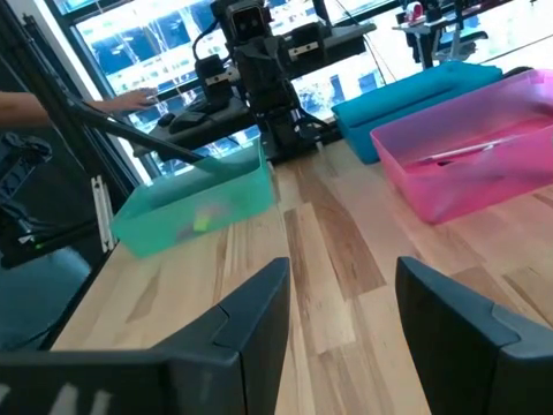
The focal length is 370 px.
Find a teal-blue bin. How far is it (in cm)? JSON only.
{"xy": [181, 206], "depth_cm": 55.8}
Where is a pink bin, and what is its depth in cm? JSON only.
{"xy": [487, 155], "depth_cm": 36.8}
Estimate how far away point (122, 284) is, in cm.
53.1
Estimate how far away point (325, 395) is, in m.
0.273
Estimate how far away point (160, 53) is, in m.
2.754
